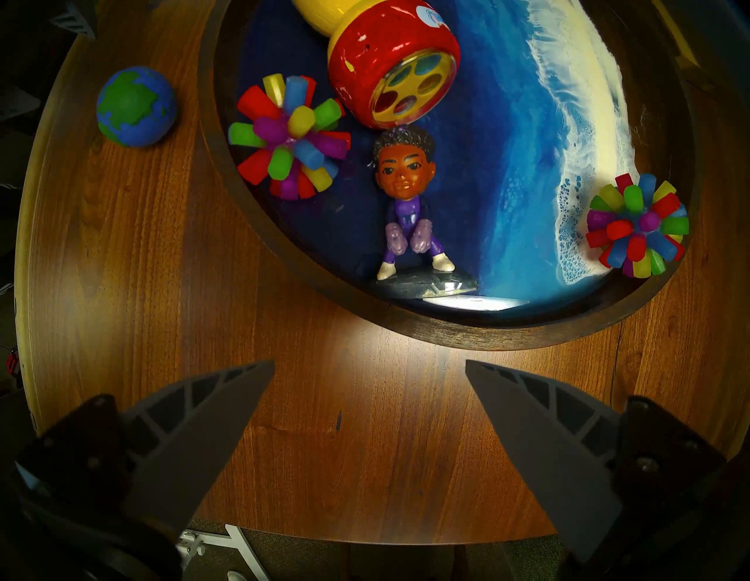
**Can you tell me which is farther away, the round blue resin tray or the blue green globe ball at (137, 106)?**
the round blue resin tray

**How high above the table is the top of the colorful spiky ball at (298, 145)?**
7.9cm

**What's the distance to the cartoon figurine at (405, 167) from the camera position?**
16.0cm

